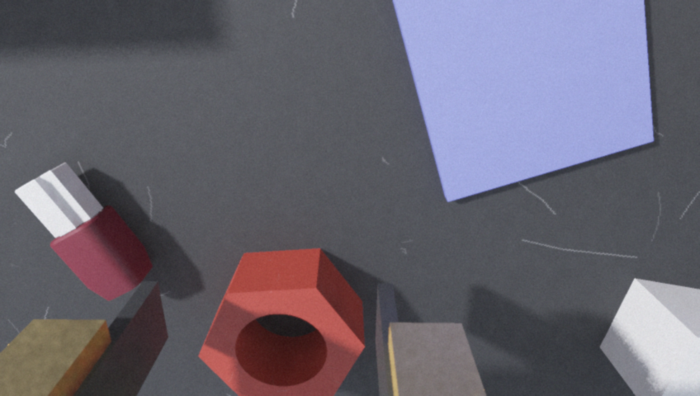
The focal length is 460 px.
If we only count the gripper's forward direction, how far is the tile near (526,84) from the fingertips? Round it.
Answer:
2 cm.
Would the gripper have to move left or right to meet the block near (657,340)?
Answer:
Right.
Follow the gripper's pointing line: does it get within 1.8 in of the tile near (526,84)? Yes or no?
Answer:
No.
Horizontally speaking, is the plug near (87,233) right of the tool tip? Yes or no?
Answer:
No.
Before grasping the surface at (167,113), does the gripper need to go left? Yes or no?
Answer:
Yes.
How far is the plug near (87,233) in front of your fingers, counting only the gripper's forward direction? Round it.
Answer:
1 cm.
